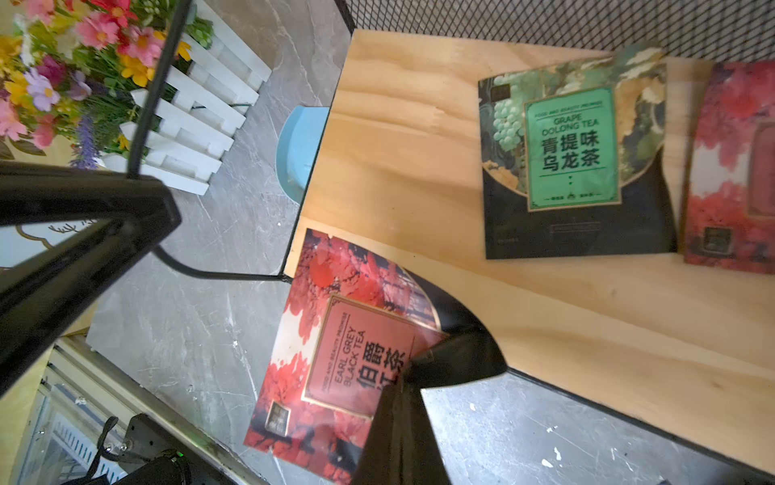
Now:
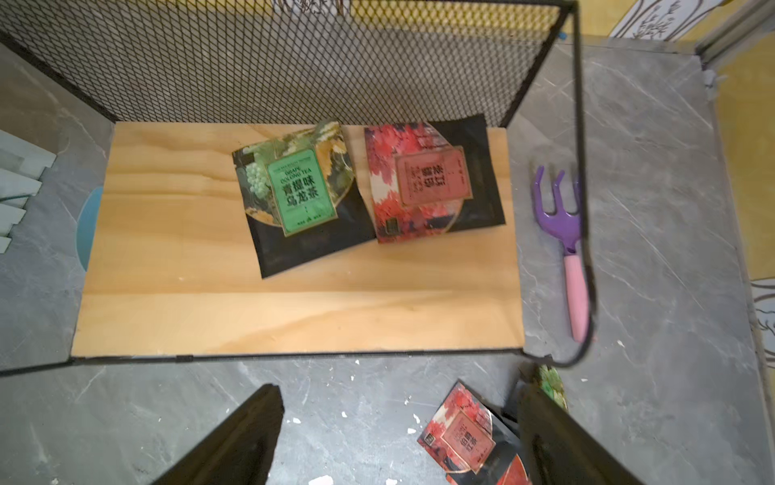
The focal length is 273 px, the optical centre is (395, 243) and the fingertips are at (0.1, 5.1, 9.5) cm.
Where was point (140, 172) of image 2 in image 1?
[370, 93]
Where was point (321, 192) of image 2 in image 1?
[606, 161]
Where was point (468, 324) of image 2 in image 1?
out of view
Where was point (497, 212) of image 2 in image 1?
out of view
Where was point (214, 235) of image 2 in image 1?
[437, 186]
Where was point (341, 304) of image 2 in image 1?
[591, 330]
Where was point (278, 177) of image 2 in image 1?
[539, 126]
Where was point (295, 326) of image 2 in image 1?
[518, 334]
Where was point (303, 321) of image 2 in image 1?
[530, 332]
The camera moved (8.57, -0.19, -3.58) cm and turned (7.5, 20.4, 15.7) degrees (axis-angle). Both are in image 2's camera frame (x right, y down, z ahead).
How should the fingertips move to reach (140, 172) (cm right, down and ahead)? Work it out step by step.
Same point in image 1: (370, 93)
Lens distortion: small
With the camera's turn undone = (370, 93) rotated by (-7.5, -20.4, -15.7) degrees = (231, 148)
Disparity in x = 231 - 140 = 91 px
Pixels from centre = 231 - 395 = -164 px
Depth = (focal length · move right - pixels from centre · move ahead) / disparity = (273 · 8.57 - (-164) · (-3.58)) / 91 = (2339.61 - 587.12) / 91 = 1752.49 / 91 = 19.3 cm
Right of the camera ≈ -18.1 cm
Down from the camera ≈ -4.7 cm
From the fingertips = (right, down, depth) - fingertips = (-18.1, -4.7, 19.3) - (0.1, 5.1, 9.5) = (-18.2, -9.8, 9.8) cm
Would closing now pinch that exact spot? no
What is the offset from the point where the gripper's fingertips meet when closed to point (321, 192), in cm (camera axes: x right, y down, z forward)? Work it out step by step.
Same point in image 1: (606, 161)
Lens distortion: small
With the camera's turn undone = (606, 161) rotated by (-7.5, -20.4, -15.7) degrees = (458, 177)
Disparity in x = 458 - 321 = 137 px
Pixels from centre = 458 - 395 = 63 px
Depth = (focal length · move right - pixels from centre · move ahead) / disparity = (273 · 8.57 - 63 · (-3.58)) / 137 = (2339.61 - (-225.54)) / 137 = 2565.15 / 137 = 18.7 cm
Right of the camera ≈ -5.1 cm
Down from the camera ≈ -3.3 cm
From the fingertips = (right, down, depth) - fingertips = (-5.1, -3.3, 18.7) - (0.1, 5.1, 9.5) = (-5.2, -8.4, 9.2) cm
Would closing now pinch that exact spot? no
